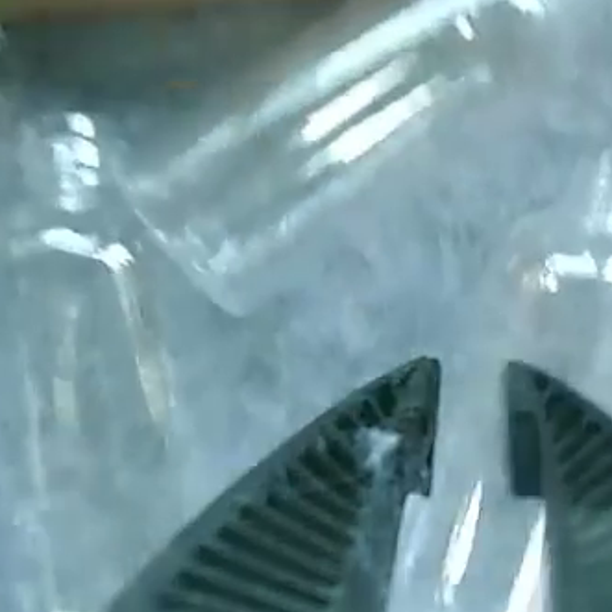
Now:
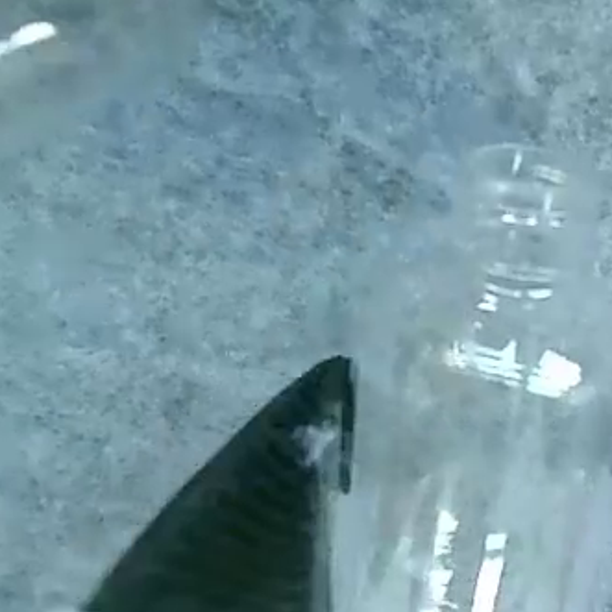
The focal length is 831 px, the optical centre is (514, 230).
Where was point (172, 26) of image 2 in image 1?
[524, 93]
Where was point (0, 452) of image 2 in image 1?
hidden
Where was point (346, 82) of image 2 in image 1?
out of view
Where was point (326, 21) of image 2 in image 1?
out of view
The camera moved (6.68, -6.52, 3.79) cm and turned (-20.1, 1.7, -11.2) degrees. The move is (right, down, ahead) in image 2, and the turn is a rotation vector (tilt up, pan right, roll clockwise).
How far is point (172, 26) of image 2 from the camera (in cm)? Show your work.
Match in image 1: (524, 93)
Lens distortion: small
With the camera's turn undone = (524, 93) rotated by (20.1, -1.7, 11.2) degrees = (560, -234)
Parallax in x = 560 − 172 = 388 px
Pixels from centre = 560 − 514 = 46 px
Depth = (focal length × move right − pixels from centre × move ahead) / parallax = (831 × 6.68 − 46 × 3.79) / 388 = (5551.08 − 174.34) / 388 = 5376.74 / 388 = 13.9 cm
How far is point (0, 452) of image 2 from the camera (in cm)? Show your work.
Match in image 1: hidden, so can't triangulate
Depth ≈ 15.5 cm
